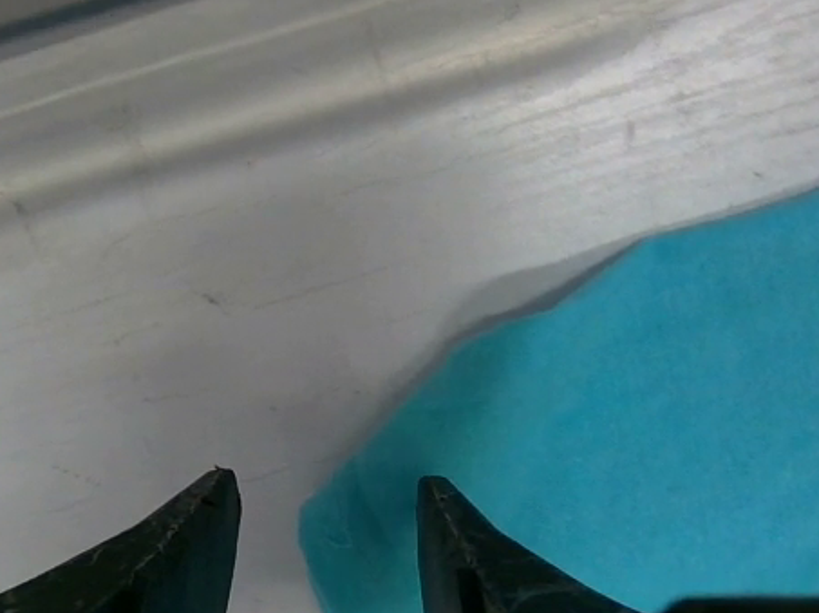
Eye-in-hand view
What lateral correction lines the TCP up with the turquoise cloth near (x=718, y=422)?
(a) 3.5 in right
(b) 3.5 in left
a
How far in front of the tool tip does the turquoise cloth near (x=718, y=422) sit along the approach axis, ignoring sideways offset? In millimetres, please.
17 mm
